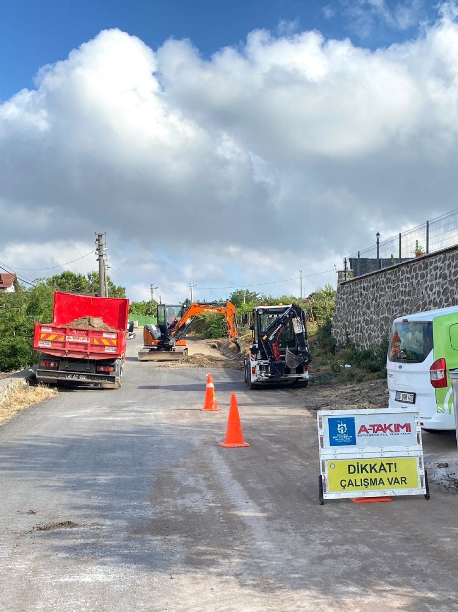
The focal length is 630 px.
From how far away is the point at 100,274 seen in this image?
46.4m

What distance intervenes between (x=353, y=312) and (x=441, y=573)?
22568 millimetres

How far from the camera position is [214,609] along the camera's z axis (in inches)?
162

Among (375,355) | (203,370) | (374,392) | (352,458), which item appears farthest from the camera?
(203,370)

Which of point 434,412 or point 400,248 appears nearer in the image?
point 434,412

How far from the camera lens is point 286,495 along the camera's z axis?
23.1ft

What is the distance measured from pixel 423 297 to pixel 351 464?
13827 millimetres

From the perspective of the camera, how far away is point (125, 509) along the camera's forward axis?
257 inches

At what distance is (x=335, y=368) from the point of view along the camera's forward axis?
72.4 feet

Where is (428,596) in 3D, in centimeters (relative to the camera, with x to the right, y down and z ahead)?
(132, 193, 421)

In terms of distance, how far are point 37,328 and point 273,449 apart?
1117 cm

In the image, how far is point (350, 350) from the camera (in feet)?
82.5

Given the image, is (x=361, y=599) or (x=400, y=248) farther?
(x=400, y=248)

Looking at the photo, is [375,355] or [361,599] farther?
[375,355]

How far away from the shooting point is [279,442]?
10.5m

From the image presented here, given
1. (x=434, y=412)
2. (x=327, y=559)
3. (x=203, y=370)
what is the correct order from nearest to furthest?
(x=327, y=559) → (x=434, y=412) → (x=203, y=370)

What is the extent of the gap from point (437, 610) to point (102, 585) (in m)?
2.27

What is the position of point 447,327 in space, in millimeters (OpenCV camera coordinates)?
(3213, 322, 9344)

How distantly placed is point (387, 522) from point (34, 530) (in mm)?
3285

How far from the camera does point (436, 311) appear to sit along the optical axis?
9.63 meters

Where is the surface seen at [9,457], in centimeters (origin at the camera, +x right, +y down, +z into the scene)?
(-328, 226, 947)

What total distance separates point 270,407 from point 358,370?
6416mm

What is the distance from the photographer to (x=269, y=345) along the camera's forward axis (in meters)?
19.5
